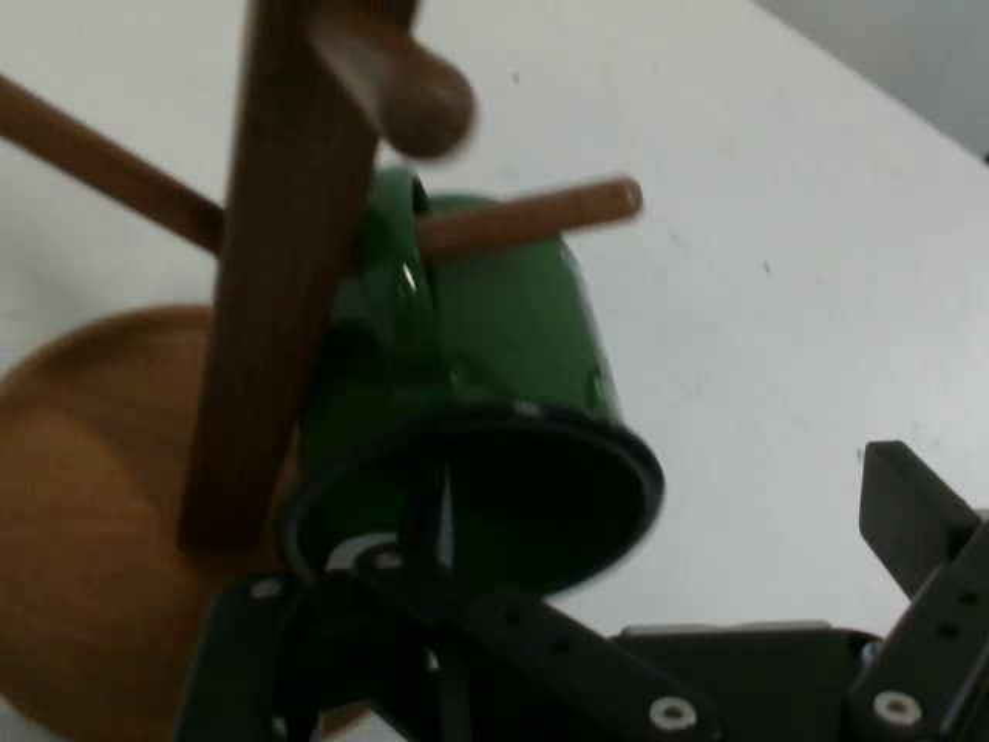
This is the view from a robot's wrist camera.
Input: Estimate depth: the peg. I need it in centimetres. Number only.
Output: 18.3
Input: What's the range from the camera to the green mug (centimetres)? Number only.
Output: 19.5
Input: How long does the peg measure from end to end (centimetres)? Number only.
Output: 4.4
